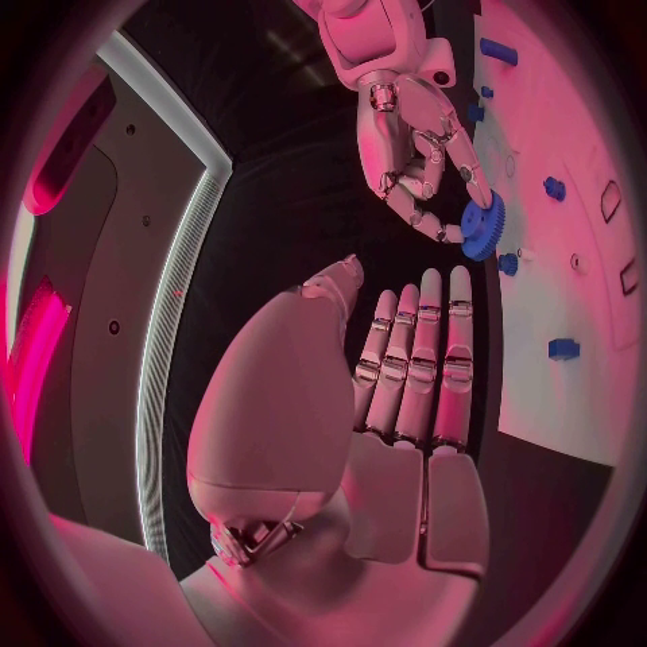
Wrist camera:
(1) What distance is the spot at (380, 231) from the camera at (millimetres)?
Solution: 657 mm
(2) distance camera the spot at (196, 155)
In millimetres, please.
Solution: 1103 mm
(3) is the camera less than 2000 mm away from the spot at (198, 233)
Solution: yes
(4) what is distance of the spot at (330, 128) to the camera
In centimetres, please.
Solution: 92.7 cm
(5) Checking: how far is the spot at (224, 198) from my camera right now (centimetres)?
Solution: 128.4 cm
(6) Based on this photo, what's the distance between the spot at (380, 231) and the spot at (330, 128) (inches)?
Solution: 31.3 in
